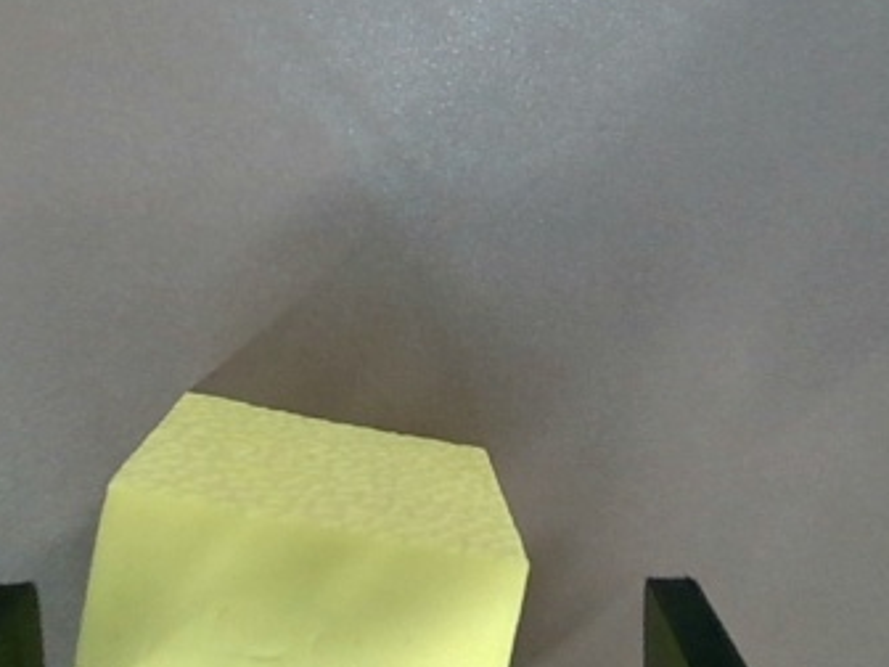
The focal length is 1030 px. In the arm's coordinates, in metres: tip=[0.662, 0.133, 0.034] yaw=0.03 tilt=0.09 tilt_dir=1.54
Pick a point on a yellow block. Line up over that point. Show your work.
Yellow block: pixel (302, 647)
Spot straight below the gripper: (344, 596)
Offset right in the image ≈ -0.004 m
Offset up in the image ≈ 0.002 m
Image right, in the arm's axes = (cos(yaw), sin(yaw)) = (cos(0.03), sin(0.03)) = (1.000, 0.030)
Image up, in the arm's axes = (-sin(yaw), cos(yaw)) = (-0.030, 1.000)
Move = offset right × image right + offset up × image up = -0.004 × (1.000, 0.030) + 0.002 × (-0.030, 1.000) = (-0.004, 0.002) m
New position = tip + move = (0.662, 0.133) + (-0.004, 0.002) = (0.658, 0.135) m
Length of the move = √((-0.004)² + 0.002²) = 0.004 m
Already lined up (within 0.02 m)? 0.004 < 0.02, so yes
